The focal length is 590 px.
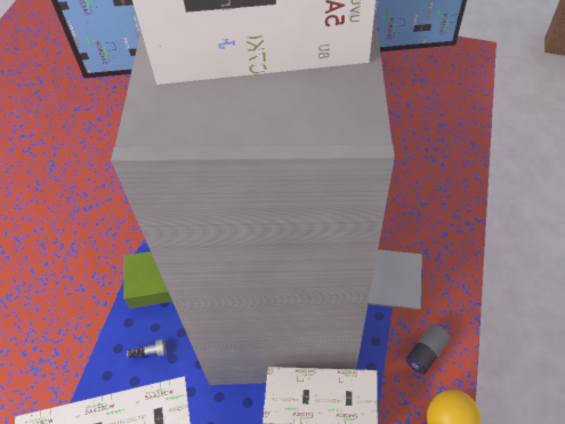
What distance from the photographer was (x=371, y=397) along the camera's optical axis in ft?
2.276

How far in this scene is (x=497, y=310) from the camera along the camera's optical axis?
1.540 m

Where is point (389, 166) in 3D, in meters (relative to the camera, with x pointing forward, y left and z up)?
(0.410, -0.076, 0.032)

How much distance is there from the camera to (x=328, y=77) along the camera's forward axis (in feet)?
1.474

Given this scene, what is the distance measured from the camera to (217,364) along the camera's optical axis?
0.732m

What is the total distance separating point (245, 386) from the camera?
2.602 feet

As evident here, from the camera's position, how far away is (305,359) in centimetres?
72.4

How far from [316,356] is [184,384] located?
0.197 meters

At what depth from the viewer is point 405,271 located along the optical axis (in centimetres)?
87.1

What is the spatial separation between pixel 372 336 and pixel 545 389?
837 millimetres

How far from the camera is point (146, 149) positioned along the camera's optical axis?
414 mm

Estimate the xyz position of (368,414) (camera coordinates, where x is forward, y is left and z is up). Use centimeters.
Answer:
(68.3, -10.0, -23.5)

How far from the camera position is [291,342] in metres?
0.678

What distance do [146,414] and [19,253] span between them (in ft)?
1.070

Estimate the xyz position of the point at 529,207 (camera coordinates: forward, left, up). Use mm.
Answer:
(1720, -748, 13)
